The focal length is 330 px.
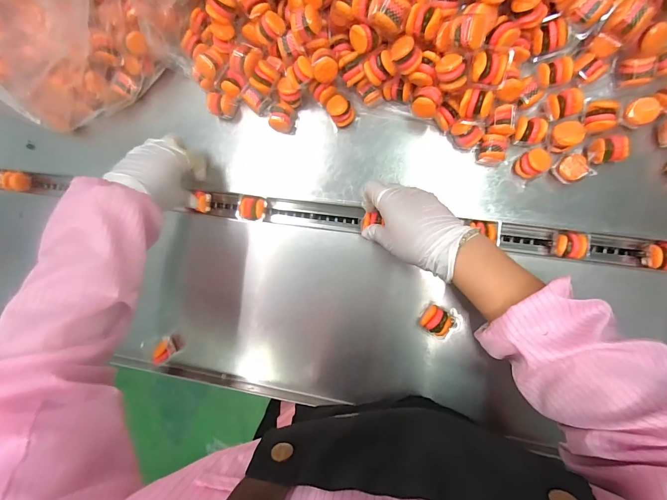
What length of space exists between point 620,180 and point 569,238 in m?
0.09

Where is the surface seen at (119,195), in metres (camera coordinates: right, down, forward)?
(-0.206, -0.052, 0.321)

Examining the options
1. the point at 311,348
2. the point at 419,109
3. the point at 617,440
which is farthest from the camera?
the point at 311,348

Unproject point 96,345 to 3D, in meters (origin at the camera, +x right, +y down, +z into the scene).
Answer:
(-0.229, 0.092, 0.323)

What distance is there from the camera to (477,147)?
1.351ft

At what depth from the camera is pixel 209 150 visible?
0.47 metres

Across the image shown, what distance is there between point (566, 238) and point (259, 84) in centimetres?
41.9

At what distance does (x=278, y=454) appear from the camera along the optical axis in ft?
0.77

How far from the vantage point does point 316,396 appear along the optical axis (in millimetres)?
457

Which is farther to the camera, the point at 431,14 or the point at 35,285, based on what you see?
the point at 431,14

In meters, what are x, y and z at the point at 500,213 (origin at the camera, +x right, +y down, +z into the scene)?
(0.213, -0.046, 0.428)

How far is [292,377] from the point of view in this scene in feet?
1.53

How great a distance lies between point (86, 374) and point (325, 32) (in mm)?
437

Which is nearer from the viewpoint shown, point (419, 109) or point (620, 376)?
point (620, 376)

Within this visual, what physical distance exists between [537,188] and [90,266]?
1.620 ft

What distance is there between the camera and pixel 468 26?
331 mm

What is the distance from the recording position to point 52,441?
0.770 feet

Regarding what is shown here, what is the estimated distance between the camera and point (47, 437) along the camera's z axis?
237 mm

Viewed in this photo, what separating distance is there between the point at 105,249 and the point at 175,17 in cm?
32.1

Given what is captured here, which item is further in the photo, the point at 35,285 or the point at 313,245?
the point at 313,245

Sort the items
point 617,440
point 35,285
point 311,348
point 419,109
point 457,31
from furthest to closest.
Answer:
1. point 311,348
2. point 419,109
3. point 457,31
4. point 35,285
5. point 617,440

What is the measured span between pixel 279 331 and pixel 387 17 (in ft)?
1.30

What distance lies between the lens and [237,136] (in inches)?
18.59
